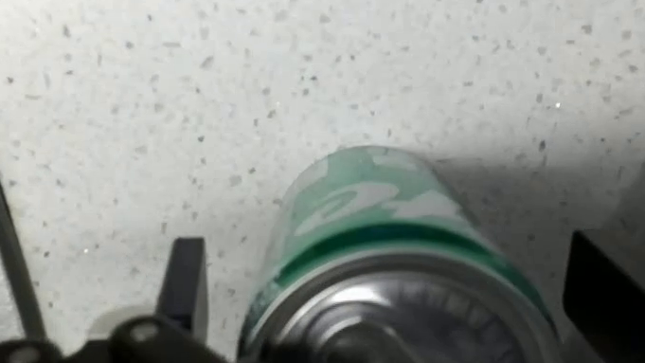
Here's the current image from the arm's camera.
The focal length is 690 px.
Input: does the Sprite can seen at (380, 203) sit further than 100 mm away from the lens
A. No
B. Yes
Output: B. Yes
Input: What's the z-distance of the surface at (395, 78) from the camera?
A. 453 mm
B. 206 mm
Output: B. 206 mm
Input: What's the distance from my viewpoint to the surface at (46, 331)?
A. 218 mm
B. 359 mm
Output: A. 218 mm
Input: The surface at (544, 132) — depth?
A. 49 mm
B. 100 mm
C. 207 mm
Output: C. 207 mm
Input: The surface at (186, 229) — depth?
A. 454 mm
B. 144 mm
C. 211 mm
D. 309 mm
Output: C. 211 mm
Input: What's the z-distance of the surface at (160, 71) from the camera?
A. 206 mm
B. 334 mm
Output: A. 206 mm
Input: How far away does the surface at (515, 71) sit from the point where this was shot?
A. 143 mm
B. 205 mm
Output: B. 205 mm
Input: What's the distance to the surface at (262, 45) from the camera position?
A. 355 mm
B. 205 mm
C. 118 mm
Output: B. 205 mm
